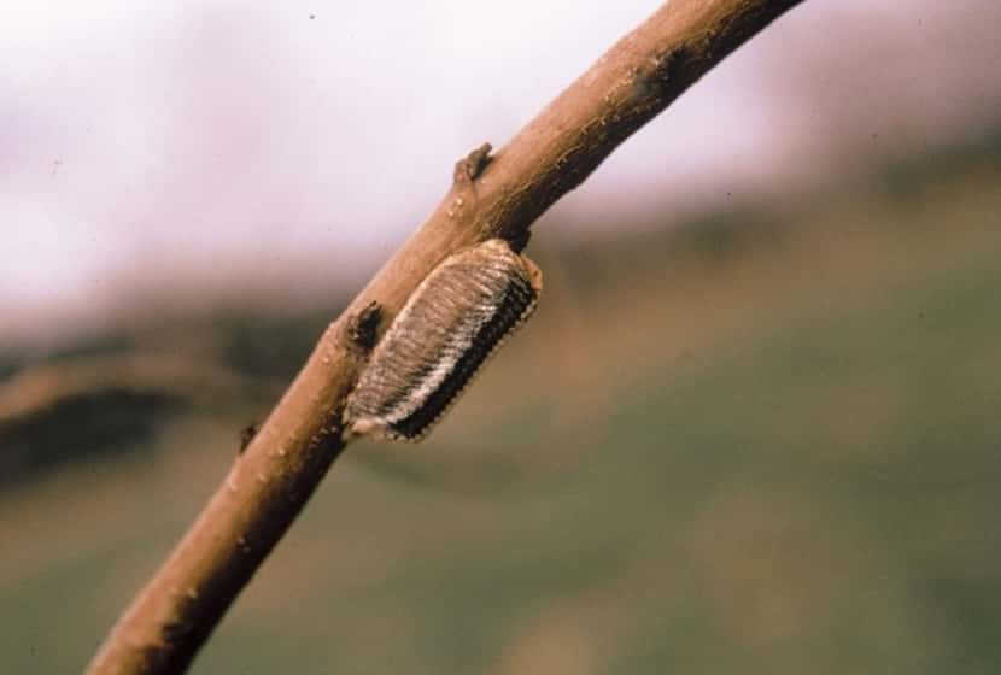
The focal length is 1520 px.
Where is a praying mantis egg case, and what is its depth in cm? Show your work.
Location: (442, 340)
Edges: (359, 434), (516, 253)
Apparent span = √((516 − 359)² + (434 − 253)²) = 240 px
Actual span ≈ 2.5 cm
Depth = focal length × actual span / apparent span = 1520 × 2.5 / 240 = 15.8 cm
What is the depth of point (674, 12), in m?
0.160
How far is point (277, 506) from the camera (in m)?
0.161
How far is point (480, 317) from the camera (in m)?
0.158
